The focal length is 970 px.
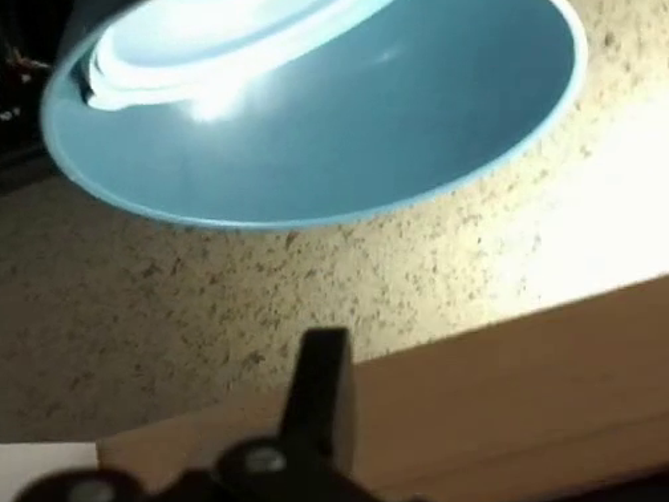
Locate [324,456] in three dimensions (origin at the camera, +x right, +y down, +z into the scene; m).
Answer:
(-0.001, 0.026, 0.123)

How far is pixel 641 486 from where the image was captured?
1.245ft

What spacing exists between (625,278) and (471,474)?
331 mm

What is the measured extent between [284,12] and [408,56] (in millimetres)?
85

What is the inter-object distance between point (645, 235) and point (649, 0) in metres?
0.165

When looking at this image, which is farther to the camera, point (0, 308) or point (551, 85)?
point (0, 308)

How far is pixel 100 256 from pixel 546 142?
14.79 inches

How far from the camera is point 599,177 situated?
66.9cm

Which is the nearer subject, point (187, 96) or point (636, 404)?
point (636, 404)

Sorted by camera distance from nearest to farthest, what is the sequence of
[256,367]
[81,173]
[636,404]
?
[636,404]
[81,173]
[256,367]

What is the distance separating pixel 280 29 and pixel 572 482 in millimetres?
402

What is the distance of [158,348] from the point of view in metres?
0.795

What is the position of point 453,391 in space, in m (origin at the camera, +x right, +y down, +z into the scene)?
(0.047, 0.055, 0.381)

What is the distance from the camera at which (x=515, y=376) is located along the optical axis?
0.373 m

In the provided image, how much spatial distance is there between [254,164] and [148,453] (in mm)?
289

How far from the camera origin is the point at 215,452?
40.9 cm

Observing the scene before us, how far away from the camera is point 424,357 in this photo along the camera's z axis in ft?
1.271

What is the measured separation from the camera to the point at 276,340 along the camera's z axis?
75.9 cm

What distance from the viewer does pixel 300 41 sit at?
2.197 ft

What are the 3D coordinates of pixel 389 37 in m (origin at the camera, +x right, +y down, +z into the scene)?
(0.038, -0.143, 0.657)

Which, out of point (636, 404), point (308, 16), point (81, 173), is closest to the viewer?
point (636, 404)

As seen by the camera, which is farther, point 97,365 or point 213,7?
point 97,365

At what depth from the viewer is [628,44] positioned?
2.190 ft
